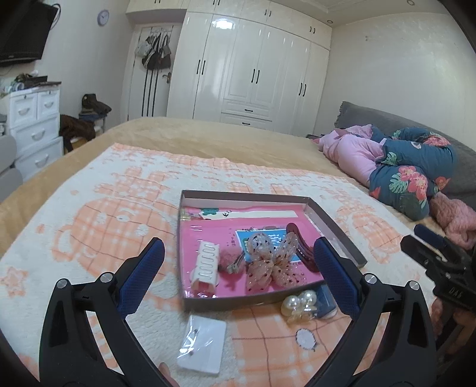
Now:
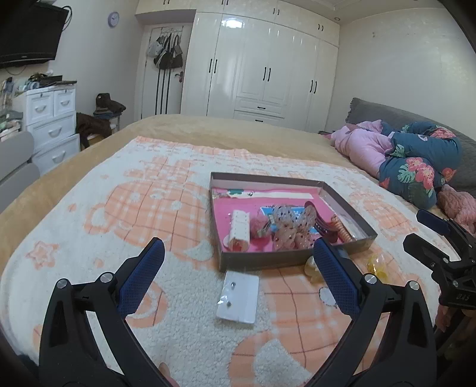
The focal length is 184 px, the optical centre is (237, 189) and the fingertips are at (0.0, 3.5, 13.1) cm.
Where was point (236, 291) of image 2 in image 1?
[198, 339]
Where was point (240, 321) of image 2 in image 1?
[203, 371]
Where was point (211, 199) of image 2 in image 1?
[179, 223]
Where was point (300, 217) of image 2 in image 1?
[279, 246]
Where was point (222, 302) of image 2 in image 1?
[184, 351]
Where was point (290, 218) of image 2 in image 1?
[267, 249]
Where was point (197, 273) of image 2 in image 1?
[160, 313]
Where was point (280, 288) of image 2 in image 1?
[251, 332]
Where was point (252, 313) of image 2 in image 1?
[217, 362]
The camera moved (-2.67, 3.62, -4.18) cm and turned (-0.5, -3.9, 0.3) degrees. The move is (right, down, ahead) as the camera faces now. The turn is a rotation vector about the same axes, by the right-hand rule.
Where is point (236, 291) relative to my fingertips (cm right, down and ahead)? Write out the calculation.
Match in image 1: (198, 339)
Lens distortion: too large to triangulate
Depth by eye ≈ 17.9 cm
Right of the camera ≈ -0.2 cm
Down from the camera ≈ 11.1 cm
From the fingertips = (right, down, depth) − fingertips = (-0.2, 11.1, 17.9) − (0.0, 3.5, 13.1) = (-0.2, 7.6, 4.8) cm
Between the fingers? no
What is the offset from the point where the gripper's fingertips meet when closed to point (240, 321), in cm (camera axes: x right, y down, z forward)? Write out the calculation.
Match in image 1: (203, 371)
Lens distortion: too large to triangulate
Depth by eye ≈ 14.9 cm
Right of the camera ≈ 0.3 cm
Down from the camera ≈ 13.2 cm
From the fingertips = (right, down, depth) − fingertips = (0.3, 13.2, 14.9) − (0.0, 3.5, 13.1) = (0.3, 9.7, 1.8) cm
Between the fingers? no
